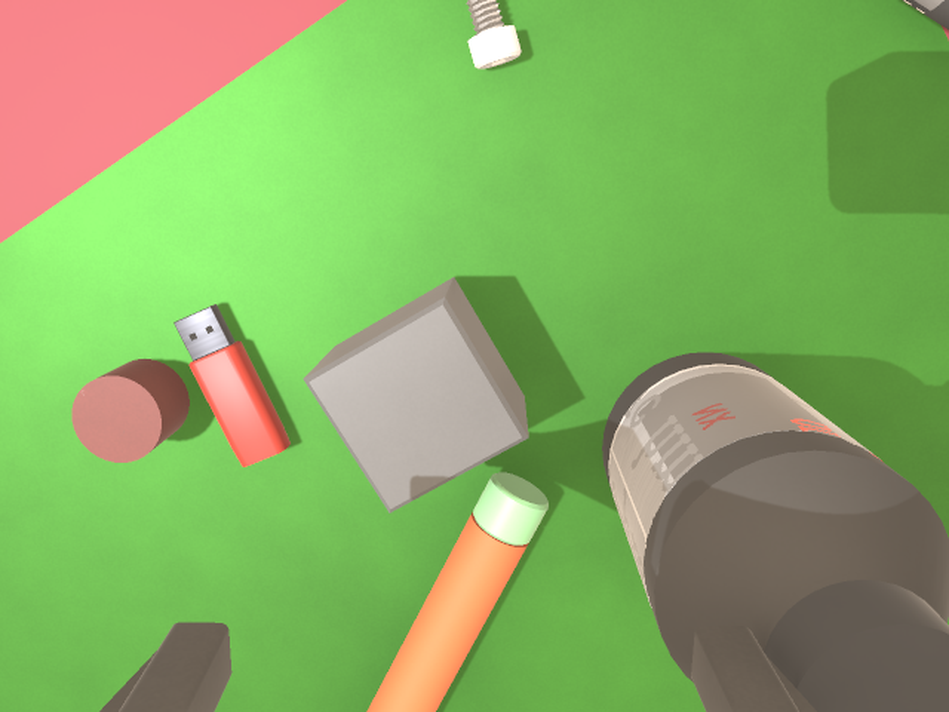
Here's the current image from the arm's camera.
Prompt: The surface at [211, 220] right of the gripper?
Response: No.

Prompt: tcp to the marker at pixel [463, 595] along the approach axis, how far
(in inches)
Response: About 3.5 inches along the axis.

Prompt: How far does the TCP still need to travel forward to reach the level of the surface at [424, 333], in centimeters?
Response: Around 6.9 centimeters to go.

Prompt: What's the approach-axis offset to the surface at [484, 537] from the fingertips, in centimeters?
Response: Around 9.0 centimeters forward.

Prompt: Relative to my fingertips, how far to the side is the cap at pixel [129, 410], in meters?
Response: Looks like 0.089 meters left.

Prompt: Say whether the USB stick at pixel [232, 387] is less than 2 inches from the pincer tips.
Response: No.

